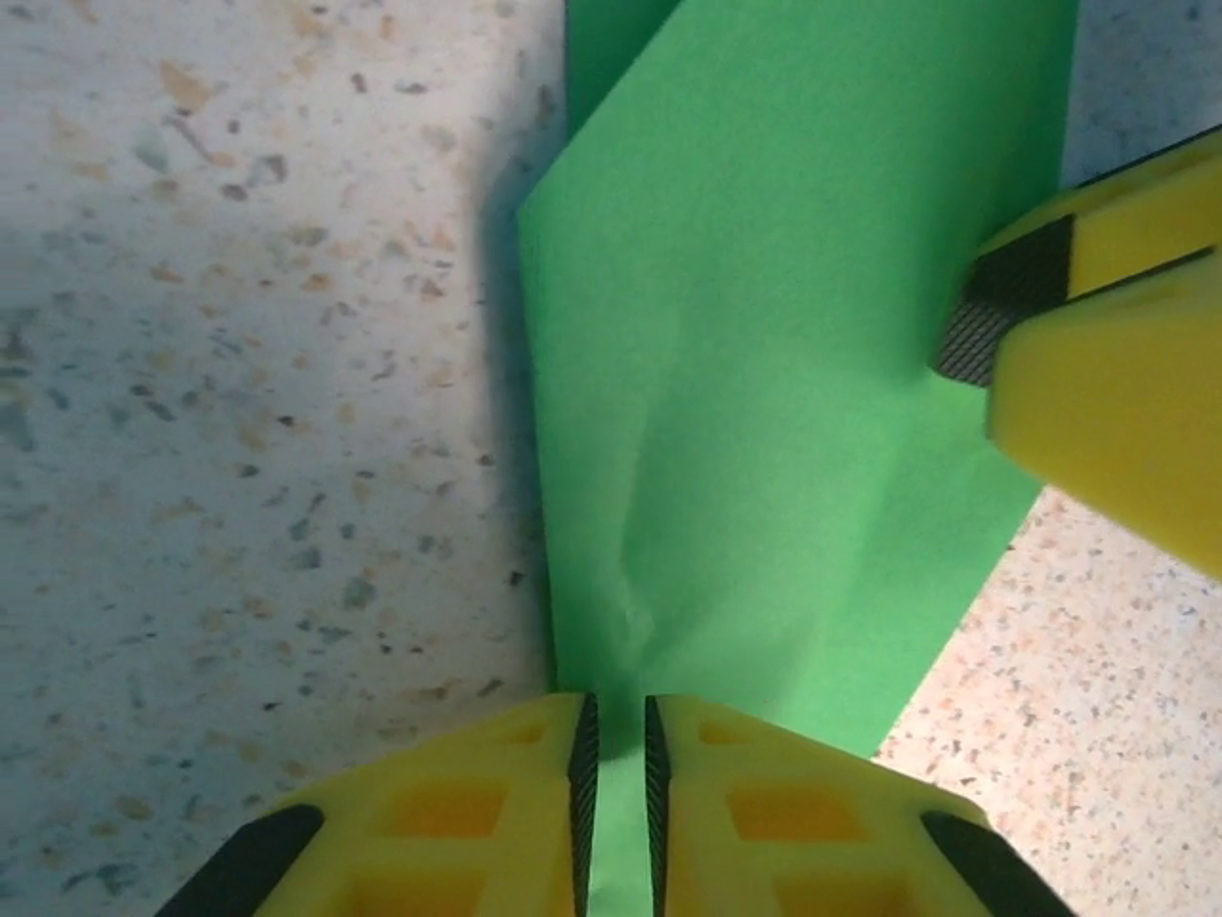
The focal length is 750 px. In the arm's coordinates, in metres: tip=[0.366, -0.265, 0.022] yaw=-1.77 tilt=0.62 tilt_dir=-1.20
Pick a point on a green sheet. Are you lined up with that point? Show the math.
Green sheet: at (783, 507)
Where the gripper would land if it went straight down: (597, 710)
Gap right in the picture ≈ 0.030 m
Gap up in the picture ≈ 0.024 m
Picture right, in the arm's axes = (cos(yaw), sin(yaw)) = (cos(-1.77), sin(-1.77)) = (-0.198, -0.980)
Picture up, in the arm's axes = (-sin(yaw), cos(yaw)) = (0.980, -0.198)
Move = gap right × picture right + gap up × picture up = 0.030 × (-0.198, -0.980) + 0.024 × (0.980, -0.198) = (0.018, -0.034) m
Target = tip + move = (0.366, -0.265) + (0.018, -0.034) = (0.384, -0.299) m
Distance to move = √(0.018² + (-0.034)²) = 0.038 m
Lined up (within 0.02 m)? 0.038 ≥ 0.02, so no
